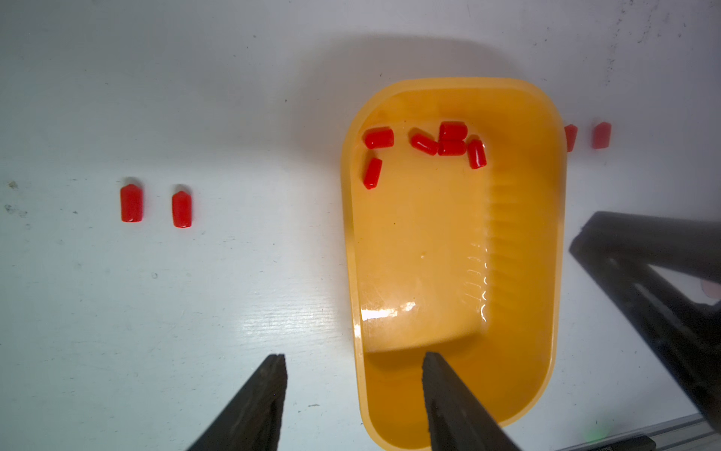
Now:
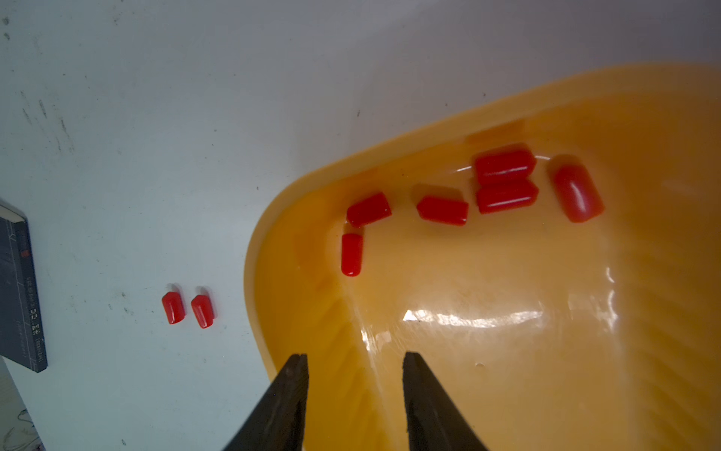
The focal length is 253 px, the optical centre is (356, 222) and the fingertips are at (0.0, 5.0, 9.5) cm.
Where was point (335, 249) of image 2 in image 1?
[356, 166]
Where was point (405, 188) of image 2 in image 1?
[405, 129]
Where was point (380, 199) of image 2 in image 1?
[389, 133]
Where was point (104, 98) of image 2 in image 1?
out of view
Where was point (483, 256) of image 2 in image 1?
[435, 183]
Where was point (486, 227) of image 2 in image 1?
[439, 165]
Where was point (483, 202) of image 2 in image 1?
[442, 150]
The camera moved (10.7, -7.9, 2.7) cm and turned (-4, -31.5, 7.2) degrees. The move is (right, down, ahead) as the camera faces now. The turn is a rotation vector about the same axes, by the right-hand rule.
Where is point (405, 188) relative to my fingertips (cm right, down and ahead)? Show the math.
Match in image 1: (405, 129)
Lens distortion: small
With the camera's turn undone = (405, 129) rotated by (4, 31.5, -7.2) degrees = (572, 56)
Parallax in x = 572 - 405 = 167 px
Pixels from centre = 572 - 356 = 216 px
Depth = (focal length * move right - pixels from centre * move ahead) / parallax = (253 * 10.7 - 216 * 2.7) / 167 = (2707.1 - 583.2) / 167 = 2123.9 / 167 = 12.7 cm
Right of the camera = (x - centre x) * depth / focal length = (405 - 356) * 12.7 / 253 = 2.5 cm
Down from the camera = (y - centre y) * depth / focal length = (188 - 222) * 12.7 / 253 = -1.7 cm
From the fingertips = (right, down, depth) - fingertips = (2.5, -1.7, 12.7) - (0.0, 5.0, 9.5) = (2.5, -6.7, 3.2) cm
Between the fingers? no
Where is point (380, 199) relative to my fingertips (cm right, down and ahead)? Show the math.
Match in image 1: (389, 133)
Lens distortion: small
With the camera's turn undone = (389, 133) rotated by (4, 31.5, -7.2) degrees = (546, 71)
Parallax in x = 546 - 380 = 166 px
Pixels from centre = 546 - 356 = 190 px
Depth = (focal length * move right - pixels from centre * move ahead) / parallax = (253 * 10.7 - 190 * 2.7) / 166 = (2707.1 - 513) / 166 = 2194.1 / 166 = 13.2 cm
Right of the camera = (x - centre x) * depth / focal length = (380 - 356) * 13.2 / 253 = 1.3 cm
Down from the camera = (y - centre y) * depth / focal length = (199 - 222) * 13.2 / 253 = -1.2 cm
From the fingertips = (right, down, depth) - fingertips = (1.3, -1.2, 13.2) - (0.0, 5.0, 9.5) = (1.3, -6.2, 3.7) cm
Between the fingers? no
